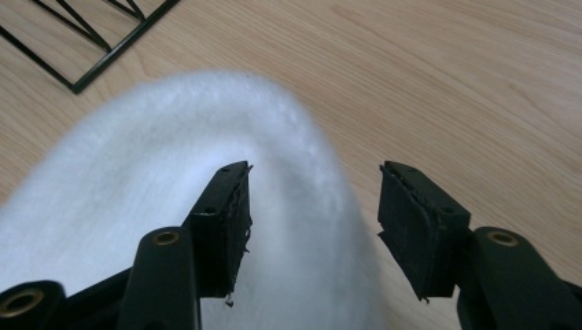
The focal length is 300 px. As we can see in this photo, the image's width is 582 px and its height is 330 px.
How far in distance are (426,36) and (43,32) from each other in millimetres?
257

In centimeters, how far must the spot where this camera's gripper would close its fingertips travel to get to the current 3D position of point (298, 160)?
4.9

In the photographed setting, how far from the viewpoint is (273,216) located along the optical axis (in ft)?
0.499

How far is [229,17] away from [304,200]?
0.441 feet

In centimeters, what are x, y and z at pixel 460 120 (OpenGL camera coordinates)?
(9.3, 2.4, -16.3)

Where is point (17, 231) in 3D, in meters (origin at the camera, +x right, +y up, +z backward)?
(-0.146, -0.036, -0.158)

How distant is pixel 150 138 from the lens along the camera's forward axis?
172 millimetres

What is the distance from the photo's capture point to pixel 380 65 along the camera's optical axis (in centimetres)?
17.8

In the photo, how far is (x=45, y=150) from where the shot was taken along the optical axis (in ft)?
0.570

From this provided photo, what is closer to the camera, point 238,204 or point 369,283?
point 238,204

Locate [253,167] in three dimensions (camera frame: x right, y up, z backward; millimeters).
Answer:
(-20, -1, -161)

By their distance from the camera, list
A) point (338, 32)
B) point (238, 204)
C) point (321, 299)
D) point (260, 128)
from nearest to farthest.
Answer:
point (238, 204) → point (321, 299) → point (260, 128) → point (338, 32)

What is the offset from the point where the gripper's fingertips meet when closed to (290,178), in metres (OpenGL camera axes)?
(-0.009, -0.001, -0.046)

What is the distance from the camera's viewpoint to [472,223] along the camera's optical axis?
0.473 feet

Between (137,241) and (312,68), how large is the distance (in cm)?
13.7

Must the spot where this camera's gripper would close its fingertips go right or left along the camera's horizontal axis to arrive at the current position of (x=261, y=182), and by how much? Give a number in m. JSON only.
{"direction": "left", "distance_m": 0.024}

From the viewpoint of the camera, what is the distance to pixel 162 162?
6.52 inches

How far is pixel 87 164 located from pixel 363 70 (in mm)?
169

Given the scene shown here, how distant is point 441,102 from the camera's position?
16.7 cm

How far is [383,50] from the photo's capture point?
182 mm

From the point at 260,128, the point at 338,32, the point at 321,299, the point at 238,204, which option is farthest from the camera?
the point at 338,32

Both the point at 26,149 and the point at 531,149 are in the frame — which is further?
the point at 26,149

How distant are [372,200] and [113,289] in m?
0.120

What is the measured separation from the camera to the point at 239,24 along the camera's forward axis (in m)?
0.197

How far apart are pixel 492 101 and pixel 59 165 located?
0.248 m

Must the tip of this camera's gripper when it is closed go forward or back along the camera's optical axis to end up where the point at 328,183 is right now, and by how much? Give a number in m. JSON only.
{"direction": "forward", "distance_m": 0.043}

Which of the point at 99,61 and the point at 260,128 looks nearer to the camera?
the point at 260,128
